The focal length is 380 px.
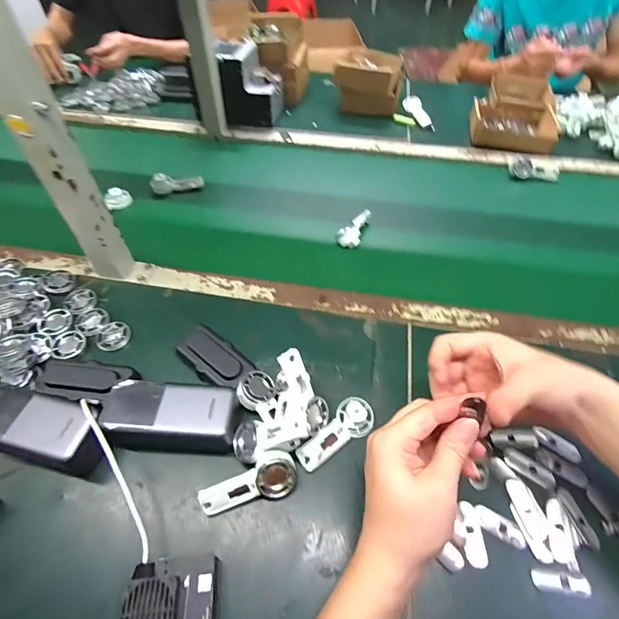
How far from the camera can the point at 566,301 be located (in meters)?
0.63

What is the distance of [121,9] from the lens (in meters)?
1.07

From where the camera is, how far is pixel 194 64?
71.5 cm

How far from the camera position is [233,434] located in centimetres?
42.1

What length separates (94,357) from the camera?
480mm

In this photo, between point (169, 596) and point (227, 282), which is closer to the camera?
point (169, 596)

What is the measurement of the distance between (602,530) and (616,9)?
1320mm

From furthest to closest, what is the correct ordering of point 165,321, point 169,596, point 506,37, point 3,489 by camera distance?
point 506,37, point 165,321, point 3,489, point 169,596

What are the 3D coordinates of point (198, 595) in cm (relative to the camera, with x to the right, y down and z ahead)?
(-8.9, 22.7, 33.7)

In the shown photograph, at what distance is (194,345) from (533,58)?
3.534 ft

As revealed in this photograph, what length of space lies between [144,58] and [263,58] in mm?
393

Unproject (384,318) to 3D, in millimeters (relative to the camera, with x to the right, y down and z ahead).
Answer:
(105, 9, 531)

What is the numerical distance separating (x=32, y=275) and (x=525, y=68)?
1185 millimetres

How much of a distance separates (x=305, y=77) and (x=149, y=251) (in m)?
0.67

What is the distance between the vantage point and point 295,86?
88.3cm

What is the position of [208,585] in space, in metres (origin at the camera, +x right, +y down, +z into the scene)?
(-0.082, 0.223, 0.342)

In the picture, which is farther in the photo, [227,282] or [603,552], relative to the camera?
[227,282]

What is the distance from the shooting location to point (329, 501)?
15.89 inches

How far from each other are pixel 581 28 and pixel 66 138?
4.334ft

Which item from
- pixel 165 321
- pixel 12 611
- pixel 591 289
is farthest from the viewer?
pixel 591 289

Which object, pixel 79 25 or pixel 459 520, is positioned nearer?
pixel 459 520

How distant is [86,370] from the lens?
0.46 m

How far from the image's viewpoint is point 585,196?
2.412 feet
